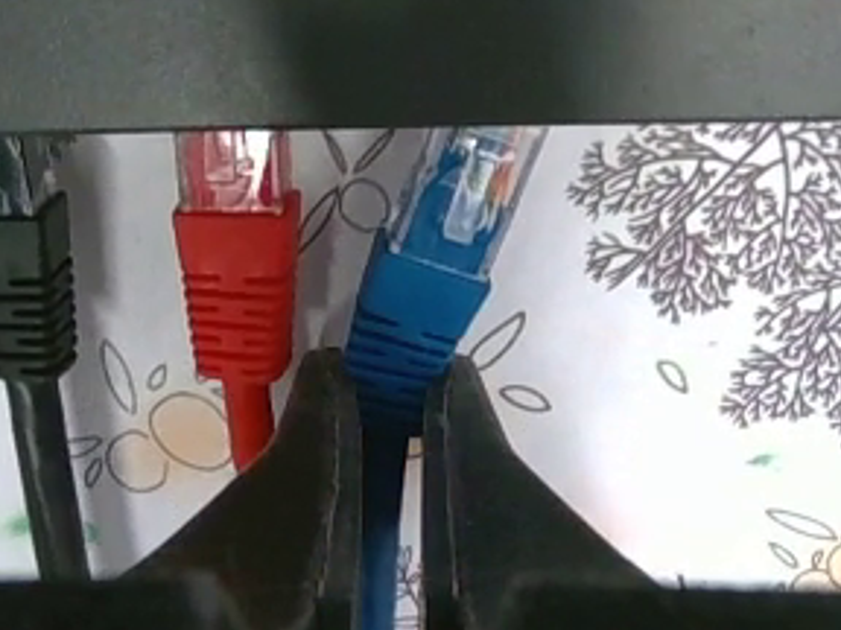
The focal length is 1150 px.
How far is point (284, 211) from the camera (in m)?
0.132
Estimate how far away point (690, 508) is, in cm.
15.7
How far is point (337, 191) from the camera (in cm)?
14.4
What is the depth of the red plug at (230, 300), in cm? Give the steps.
Physical size ≈ 1.3 cm
Edge pixels: (185, 300), (293, 300)
Apparent size = 293 − 185 = 108 px
Distance = focal length × physical size / apparent size = 1150 × 1.3 / 108 = 13.8 cm
